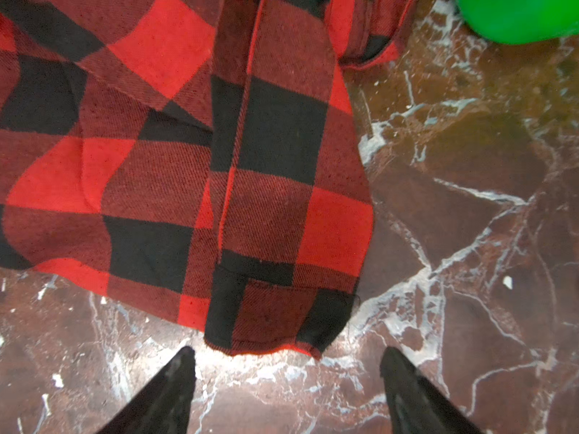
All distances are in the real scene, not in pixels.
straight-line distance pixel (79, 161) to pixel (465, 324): 22.9 cm
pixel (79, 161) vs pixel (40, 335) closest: Pixel (79, 161)
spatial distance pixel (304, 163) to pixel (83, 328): 15.8 cm
